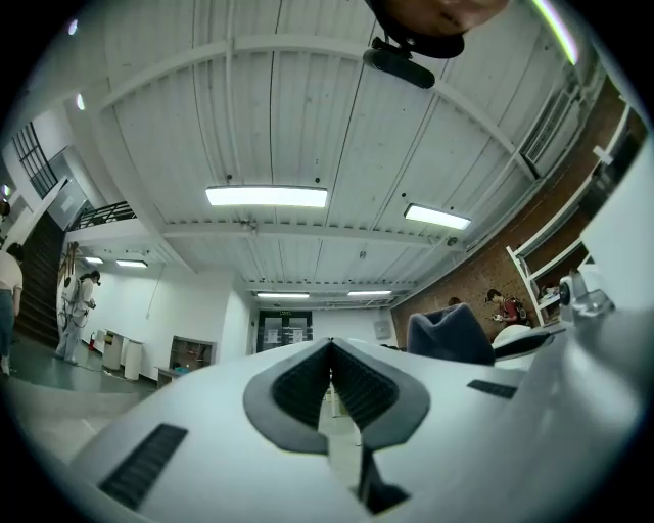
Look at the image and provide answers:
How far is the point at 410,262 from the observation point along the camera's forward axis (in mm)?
3545

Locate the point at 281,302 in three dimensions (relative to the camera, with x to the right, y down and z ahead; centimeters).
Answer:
(-154.1, 138.4, 482.5)

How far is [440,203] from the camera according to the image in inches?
81.30

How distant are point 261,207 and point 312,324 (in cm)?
408.0

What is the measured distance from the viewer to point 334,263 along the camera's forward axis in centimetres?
336.9

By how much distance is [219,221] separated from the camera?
2.088 m

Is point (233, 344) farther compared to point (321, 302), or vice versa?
point (321, 302)

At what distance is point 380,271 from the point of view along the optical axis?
3827 mm

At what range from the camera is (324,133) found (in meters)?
1.312

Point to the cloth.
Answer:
(450, 335)

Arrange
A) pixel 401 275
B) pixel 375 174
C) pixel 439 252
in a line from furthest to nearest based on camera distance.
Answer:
1. pixel 401 275
2. pixel 439 252
3. pixel 375 174

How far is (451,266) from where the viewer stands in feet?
10.484

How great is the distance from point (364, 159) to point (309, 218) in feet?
3.663

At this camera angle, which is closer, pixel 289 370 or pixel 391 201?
pixel 289 370

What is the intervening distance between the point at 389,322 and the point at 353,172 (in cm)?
511.1

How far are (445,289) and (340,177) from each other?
3.808 metres

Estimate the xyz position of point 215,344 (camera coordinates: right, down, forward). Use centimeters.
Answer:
(-207.6, 154.2, 223.1)

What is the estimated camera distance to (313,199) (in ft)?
4.842
